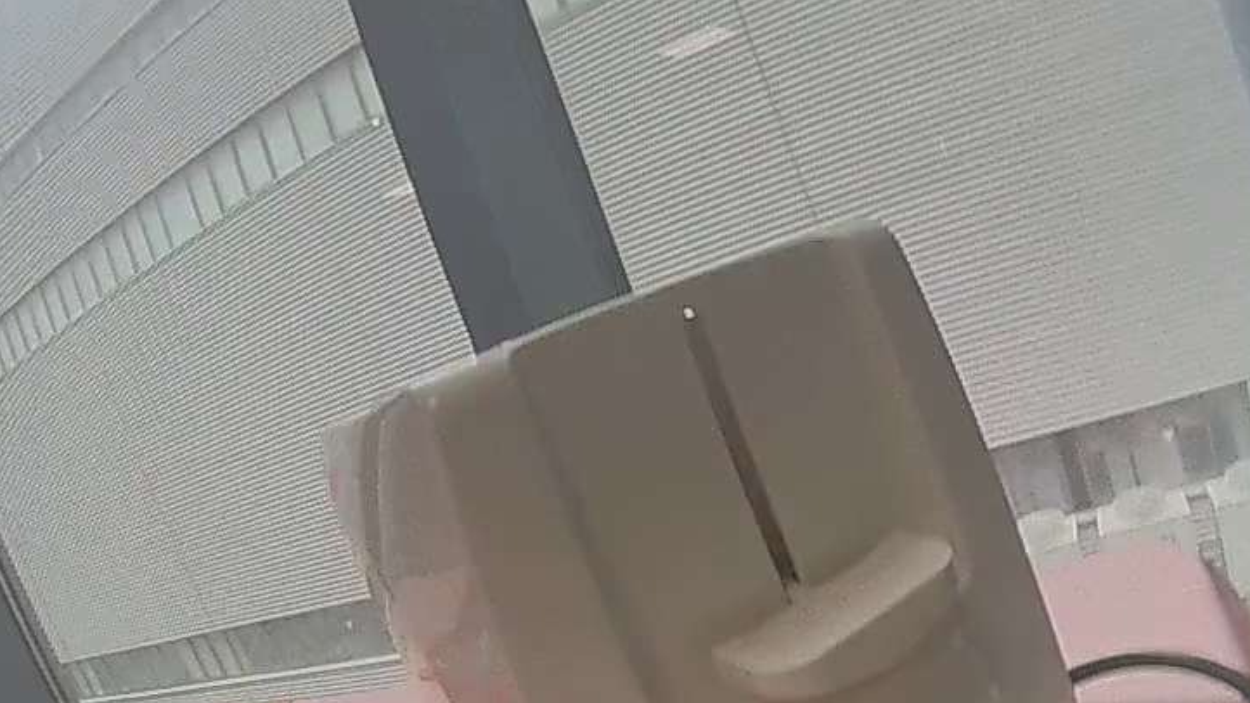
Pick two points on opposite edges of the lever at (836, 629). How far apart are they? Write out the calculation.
True span: about 4.9 cm
Edges: (736, 682), (957, 566)
Span in the image = sqrt((957 - 736)^2 + (682 - 566)^2) = 250 px
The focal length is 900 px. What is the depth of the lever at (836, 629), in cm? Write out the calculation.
Depth = focal length * true span / span in the image = 900 * 4.9 / 250 = 17.6 cm
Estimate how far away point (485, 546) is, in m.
0.154
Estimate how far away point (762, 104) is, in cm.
64.1
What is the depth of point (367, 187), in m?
0.810
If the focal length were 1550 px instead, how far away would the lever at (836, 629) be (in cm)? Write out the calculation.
Depth = focal length * true span / span in the image = 1550 * 4.9 / 250 = 30.4 cm
